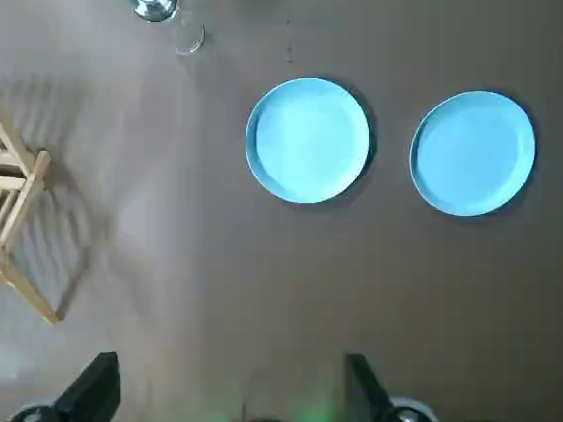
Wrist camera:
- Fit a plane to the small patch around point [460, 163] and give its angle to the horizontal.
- 1 deg
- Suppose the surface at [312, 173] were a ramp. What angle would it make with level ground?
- 1 deg
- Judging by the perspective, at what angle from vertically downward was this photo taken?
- 10 deg
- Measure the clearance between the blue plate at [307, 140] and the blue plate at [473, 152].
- 6.6 centimetres
